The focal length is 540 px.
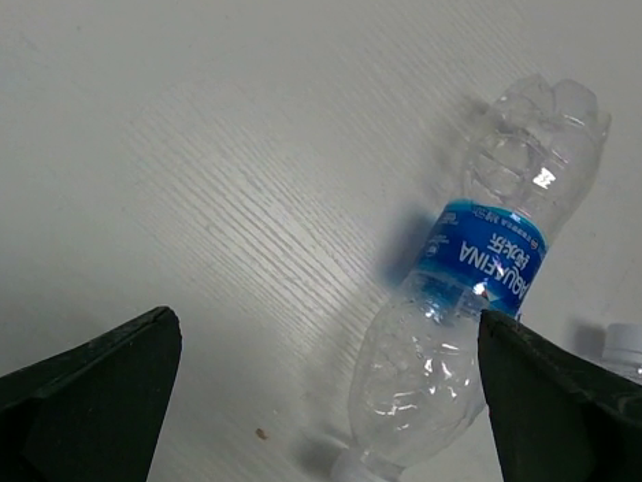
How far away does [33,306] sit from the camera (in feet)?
0.810

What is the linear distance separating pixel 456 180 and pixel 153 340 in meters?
0.221

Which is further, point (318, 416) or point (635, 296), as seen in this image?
point (635, 296)

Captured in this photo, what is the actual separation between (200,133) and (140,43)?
0.052 metres

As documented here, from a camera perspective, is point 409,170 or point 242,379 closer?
point 242,379

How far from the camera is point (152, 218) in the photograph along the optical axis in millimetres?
263

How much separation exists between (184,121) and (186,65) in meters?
0.029

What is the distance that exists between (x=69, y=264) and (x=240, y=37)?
141 mm

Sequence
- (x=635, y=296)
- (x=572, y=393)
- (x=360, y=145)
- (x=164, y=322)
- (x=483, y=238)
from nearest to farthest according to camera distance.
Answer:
(x=572, y=393)
(x=164, y=322)
(x=483, y=238)
(x=360, y=145)
(x=635, y=296)

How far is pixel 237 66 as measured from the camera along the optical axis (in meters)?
0.280

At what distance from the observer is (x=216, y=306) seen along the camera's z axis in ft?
0.878

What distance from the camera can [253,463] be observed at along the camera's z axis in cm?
26.6

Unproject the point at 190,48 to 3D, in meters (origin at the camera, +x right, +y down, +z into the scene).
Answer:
(-0.065, -0.096, 0.275)

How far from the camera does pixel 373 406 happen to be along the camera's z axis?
0.249m

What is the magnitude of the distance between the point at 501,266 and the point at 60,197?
0.676 ft

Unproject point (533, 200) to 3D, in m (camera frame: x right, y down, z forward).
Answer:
(0.102, -0.019, 0.255)

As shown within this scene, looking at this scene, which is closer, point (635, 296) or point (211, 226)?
point (211, 226)

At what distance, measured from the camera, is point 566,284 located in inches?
12.69

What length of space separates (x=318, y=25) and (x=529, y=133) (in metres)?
0.126

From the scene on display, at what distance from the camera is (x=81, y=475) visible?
0.317 ft

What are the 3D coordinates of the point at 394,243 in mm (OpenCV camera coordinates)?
(41, 1, 295)

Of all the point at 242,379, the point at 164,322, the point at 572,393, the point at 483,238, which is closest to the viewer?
the point at 572,393

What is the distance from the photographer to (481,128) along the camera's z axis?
295 millimetres
